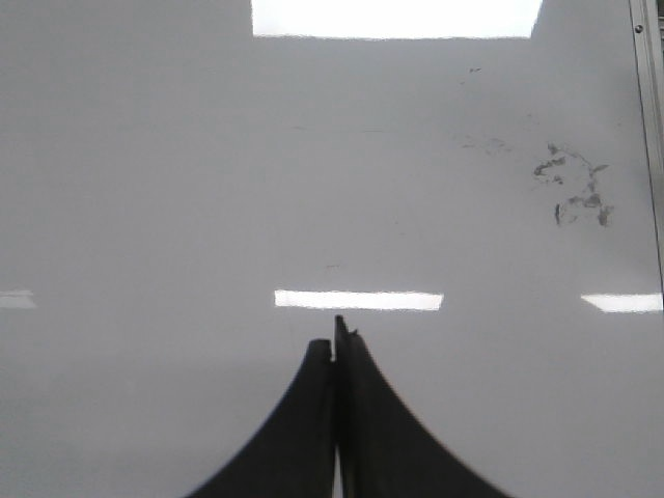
Query: distance from camera to point (366, 80) in metres?
Result: 0.373m
Query: how far away is point (465, 317) from point (366, 80)
[metres]
Result: 0.182m
Query: Could you check if point (242, 360) is closer to the camera than 0.58m? True or false?
Result: true
Query: How far off is point (196, 260) from whoever took this picture in metres?
Result: 0.345m
